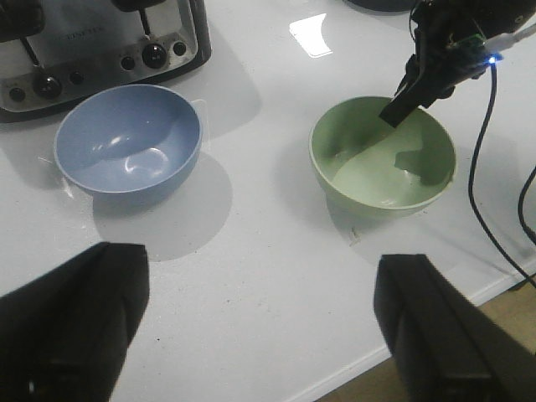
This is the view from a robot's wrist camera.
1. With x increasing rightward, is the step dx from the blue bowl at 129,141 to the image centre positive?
yes
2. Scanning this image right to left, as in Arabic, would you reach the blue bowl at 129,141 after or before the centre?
after
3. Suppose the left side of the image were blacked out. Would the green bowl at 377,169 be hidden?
no
